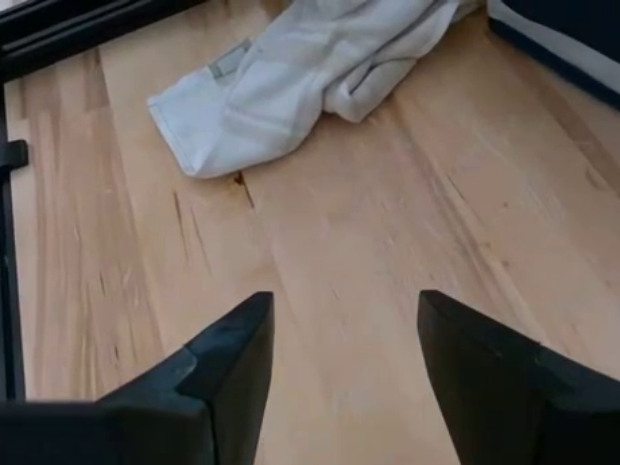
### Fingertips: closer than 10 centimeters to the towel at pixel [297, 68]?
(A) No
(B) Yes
A

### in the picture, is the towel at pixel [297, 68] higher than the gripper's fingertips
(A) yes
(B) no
A

